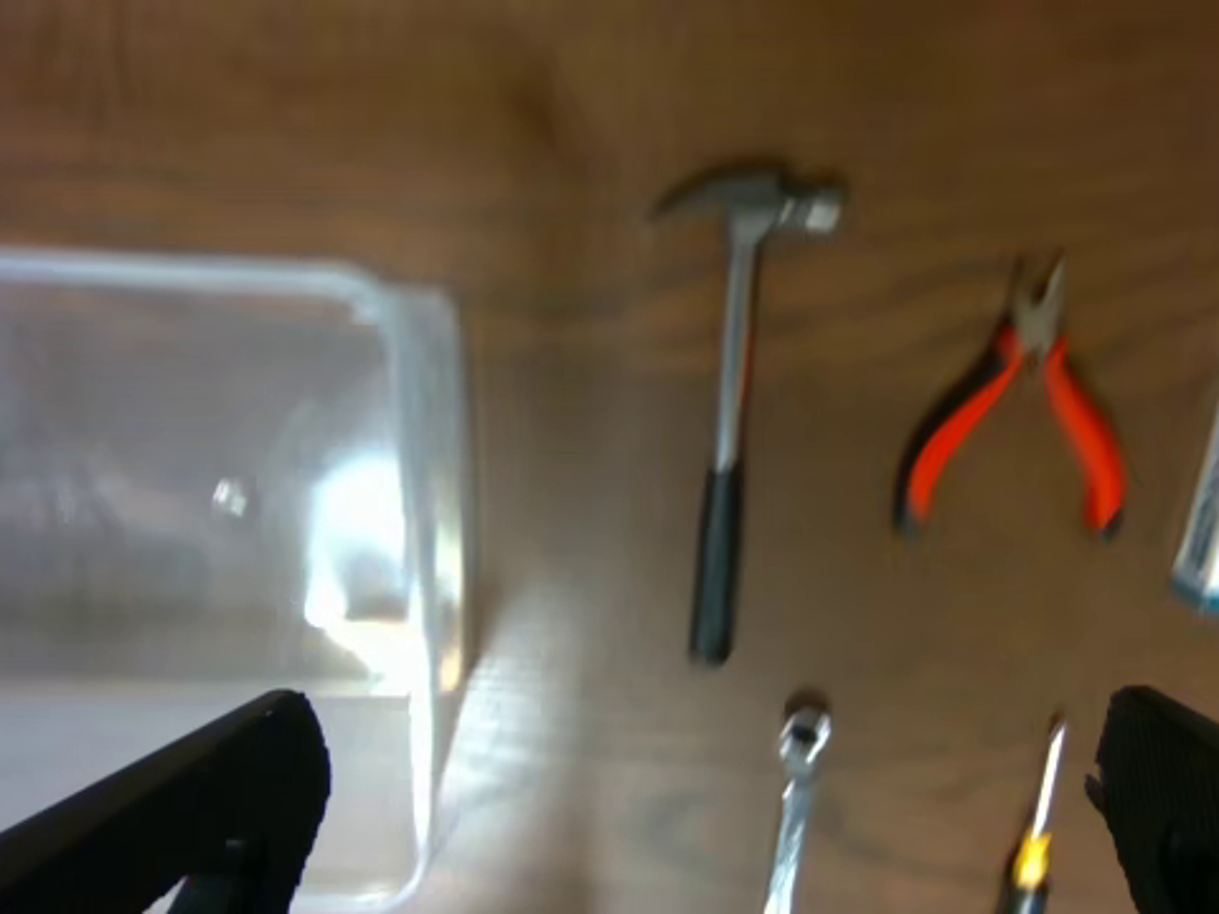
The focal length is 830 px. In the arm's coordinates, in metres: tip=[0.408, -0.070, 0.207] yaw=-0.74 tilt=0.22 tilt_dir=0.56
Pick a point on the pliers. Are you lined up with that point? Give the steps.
Pliers: at (1027, 341)
Spot straight below the gripper: (663, 423)
Gap right in the image ≈ 0.130 m
Gap up in the image ≈ 0.032 m
Image right, in the arm's axes = (cos(yaw), sin(yaw)) = (cos(-0.74), sin(-0.74)) = (0.738, -0.674)
Image up, in the arm's axes = (-sin(yaw), cos(yaw)) = (0.674, 0.738)
Move = gap right × image right + gap up × image up = 0.130 × (0.738, -0.674) + 0.032 × (0.674, 0.738) = (0.118, -0.064) m
Target = tip + move = (0.408, -0.070) + (0.118, -0.064) = (0.526, -0.134) m
Length of the move = √(0.118² + (-0.064)²) = 0.134 m
Lined up (within 0.02 m)? 0.134 ≥ 0.02, so no
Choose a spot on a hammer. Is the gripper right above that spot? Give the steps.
Hammer: at (768, 204)
Spot straight below the gripper: (663, 423)
Gap right in the image ≈ 0.035 m
Gap up in the image ≈ 0.078 m
Image right, in the arm's axes = (cos(yaw), sin(yaw)) = (cos(-0.74), sin(-0.74)) = (0.738, -0.674)
Image up, in the arm's axes = (-sin(yaw), cos(yaw)) = (0.674, 0.738)
Move = gap right × image right + gap up × image up = 0.035 × (0.738, -0.674) + 0.078 × (0.674, 0.738) = (0.078, 0.034) m
Target = tip + move = (0.408, -0.070) + (0.078, 0.034) = (0.486, -0.036) m
Length of the move = √(0.078² + 0.034²) = 0.085 m
Lined up (within 0.02 m)? 0.085 ≥ 0.02, so no
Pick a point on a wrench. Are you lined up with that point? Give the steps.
Wrench: at (808, 727)
Spot straight below the gripper: (663, 423)
Gap right in the image ≈ 0.059 m
Gap up in the image ≈ -0.126 m
Image right, in the arm's axes = (cos(yaw), sin(yaw)) = (cos(-0.74), sin(-0.74)) = (0.738, -0.674)
Image up, in the arm's axes = (-sin(yaw), cos(yaw)) = (0.674, 0.738)
Move = gap right × image right + gap up × image up = 0.059 × (0.738, -0.674) + (-0.126) × (0.674, 0.738) = (-0.041, -0.133) m
Target = tip + move = (0.408, -0.070) + (-0.041, -0.133) = (0.367, -0.203) m
Length of the move = √((-0.041)² + (-0.133)²) = 0.139 m
Lined up (within 0.02 m)? 0.139 ≥ 0.02, so no
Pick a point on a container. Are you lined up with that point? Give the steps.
Container: at (181, 486)
Spot straight below the gripper: (663, 423)
Gap right in the image ≈ -0.181 m
Gap up in the image ≈ -0.024 m
Image right, in the arm's axes = (cos(yaw), sin(yaw)) = (cos(-0.74), sin(-0.74)) = (0.738, -0.674)
Image up, in the arm's axes = (-sin(yaw), cos(yaw)) = (0.674, 0.738)
Move = gap right × image right + gap up × image up = -0.181 × (0.738, -0.674) + (-0.024) × (0.674, 0.738) = (-0.150, 0.104) m
Target = tip + move = (0.408, -0.070) + (-0.150, 0.104) = (0.258, 0.034) m
Length of the move = √((-0.150)² + 0.104²) = 0.183 m
Lined up (within 0.02 m)? 0.183 ≥ 0.02, so no
